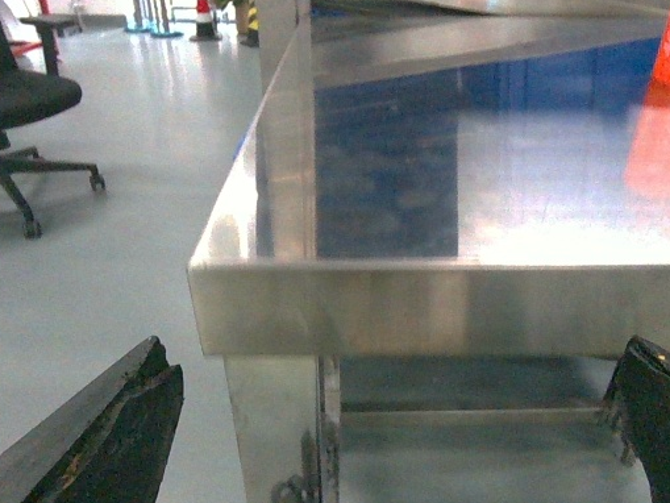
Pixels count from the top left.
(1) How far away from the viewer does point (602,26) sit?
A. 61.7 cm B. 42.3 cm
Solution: A
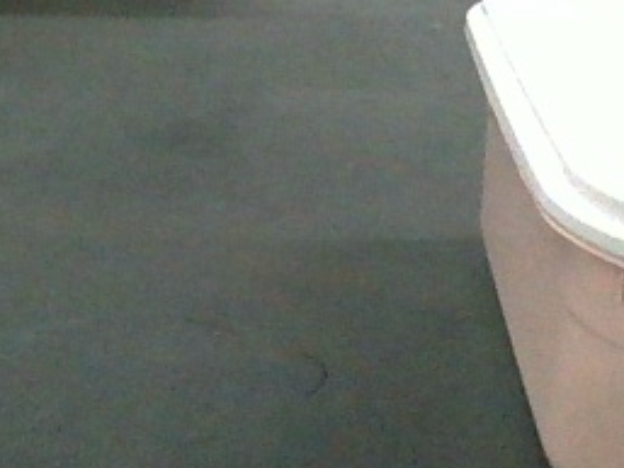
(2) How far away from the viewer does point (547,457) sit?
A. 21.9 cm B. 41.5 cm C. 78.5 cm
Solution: B
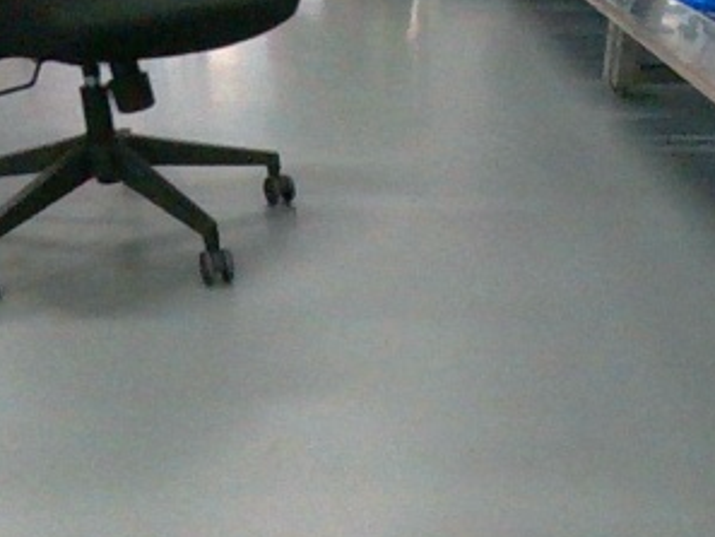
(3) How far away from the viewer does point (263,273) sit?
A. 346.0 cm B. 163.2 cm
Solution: B
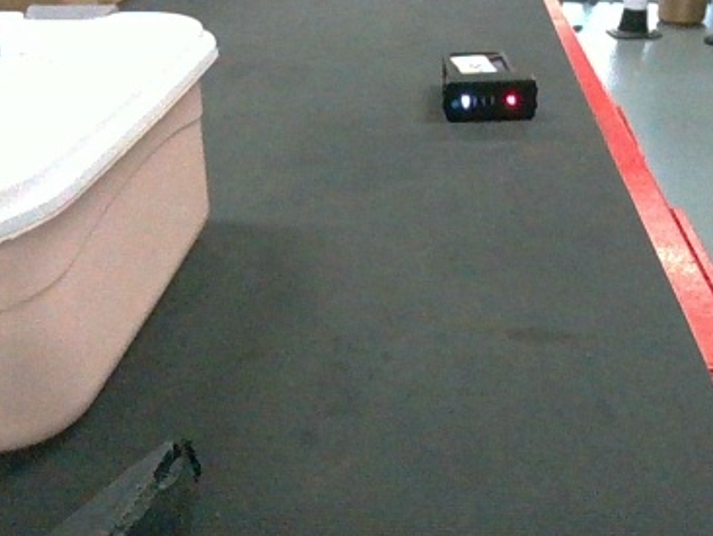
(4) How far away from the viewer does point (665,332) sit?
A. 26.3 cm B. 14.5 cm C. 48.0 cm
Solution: C
